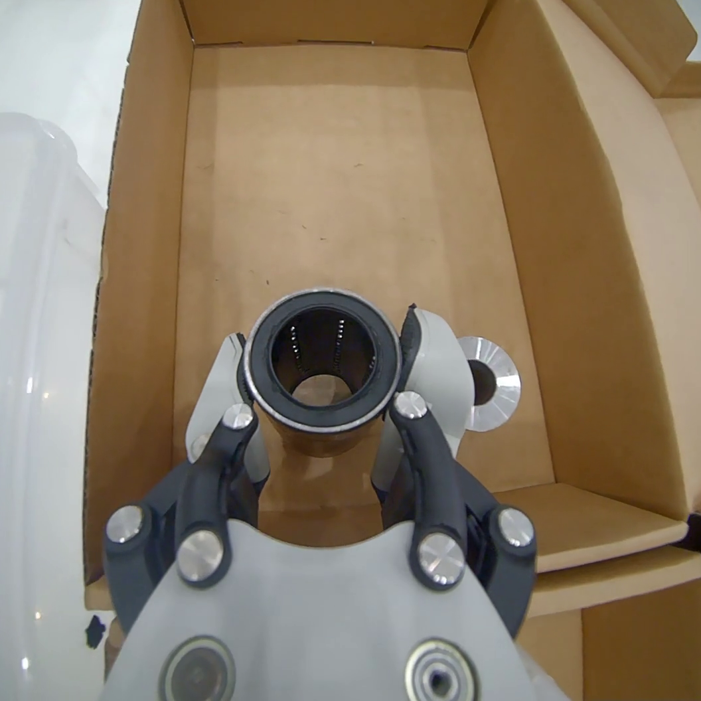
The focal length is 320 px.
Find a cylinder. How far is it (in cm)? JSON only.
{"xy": [322, 354], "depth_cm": 14.3}
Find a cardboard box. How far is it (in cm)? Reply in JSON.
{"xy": [567, 232], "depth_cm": 15.8}
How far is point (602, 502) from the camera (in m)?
0.134
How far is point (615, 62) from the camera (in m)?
0.208
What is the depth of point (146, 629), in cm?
4.7
